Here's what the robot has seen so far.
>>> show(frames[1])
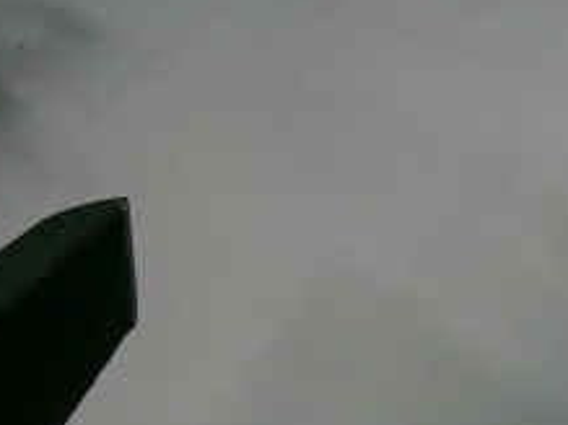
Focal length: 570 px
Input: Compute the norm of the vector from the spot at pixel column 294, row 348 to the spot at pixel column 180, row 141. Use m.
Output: 0.132 m
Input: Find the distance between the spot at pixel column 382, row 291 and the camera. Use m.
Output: 0.207 m
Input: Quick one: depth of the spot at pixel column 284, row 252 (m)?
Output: 0.233 m
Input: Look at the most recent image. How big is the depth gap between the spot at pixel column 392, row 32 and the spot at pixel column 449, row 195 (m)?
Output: 0.061 m
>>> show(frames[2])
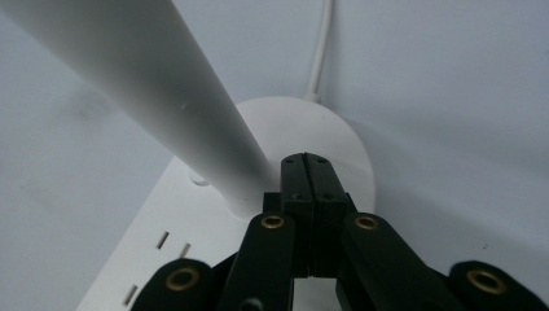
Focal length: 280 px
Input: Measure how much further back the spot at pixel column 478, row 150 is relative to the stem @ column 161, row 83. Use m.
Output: 0.082 m
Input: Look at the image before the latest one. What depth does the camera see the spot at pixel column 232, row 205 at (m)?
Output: 0.257 m
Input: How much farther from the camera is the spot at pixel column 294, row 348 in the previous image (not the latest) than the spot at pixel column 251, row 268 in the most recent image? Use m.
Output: 0.156 m
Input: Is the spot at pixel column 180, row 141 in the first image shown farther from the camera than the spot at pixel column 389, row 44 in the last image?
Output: Yes
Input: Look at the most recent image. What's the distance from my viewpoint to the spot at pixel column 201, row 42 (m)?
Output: 0.227 m
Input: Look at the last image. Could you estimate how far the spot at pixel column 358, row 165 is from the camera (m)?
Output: 0.118 m
